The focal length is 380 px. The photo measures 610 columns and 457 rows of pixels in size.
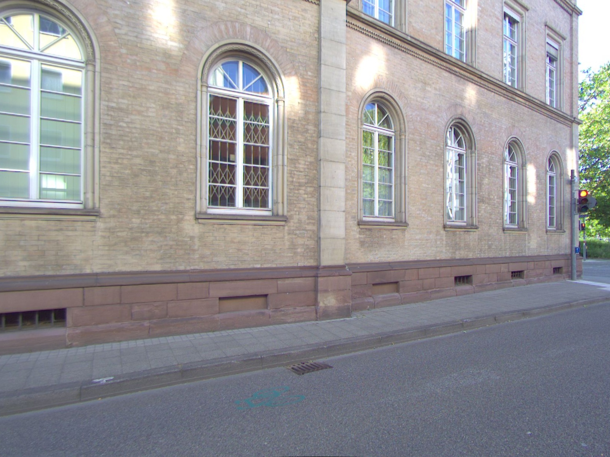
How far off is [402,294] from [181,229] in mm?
5033

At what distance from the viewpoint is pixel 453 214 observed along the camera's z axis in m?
10.4

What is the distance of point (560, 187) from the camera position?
1378 cm

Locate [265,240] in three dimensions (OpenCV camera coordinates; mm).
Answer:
(-685, 205, 6534)

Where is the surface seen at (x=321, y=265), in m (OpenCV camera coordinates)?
(0.31, 0.66, 6.89)

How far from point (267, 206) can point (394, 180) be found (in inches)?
134

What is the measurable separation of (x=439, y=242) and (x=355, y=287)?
308cm

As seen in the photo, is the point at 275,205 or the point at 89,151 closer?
the point at 89,151

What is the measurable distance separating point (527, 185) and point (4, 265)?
13.7 meters

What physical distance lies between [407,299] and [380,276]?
986mm

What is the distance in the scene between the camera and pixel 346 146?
7.70 meters

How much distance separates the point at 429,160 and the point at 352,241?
3237mm

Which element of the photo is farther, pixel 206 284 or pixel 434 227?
pixel 434 227

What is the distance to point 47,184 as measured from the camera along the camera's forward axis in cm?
578

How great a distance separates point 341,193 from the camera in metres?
7.15

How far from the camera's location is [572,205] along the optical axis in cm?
1374

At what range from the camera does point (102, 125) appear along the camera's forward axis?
18.1 feet

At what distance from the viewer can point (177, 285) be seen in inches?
230

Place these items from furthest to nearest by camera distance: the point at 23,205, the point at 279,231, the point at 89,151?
the point at 279,231, the point at 89,151, the point at 23,205

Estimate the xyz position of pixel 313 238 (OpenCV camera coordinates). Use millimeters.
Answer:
(158, 172, 6924)

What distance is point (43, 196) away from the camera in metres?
5.72

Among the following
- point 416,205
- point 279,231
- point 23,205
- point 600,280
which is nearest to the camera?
point 23,205

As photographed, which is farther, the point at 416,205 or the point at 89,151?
the point at 416,205
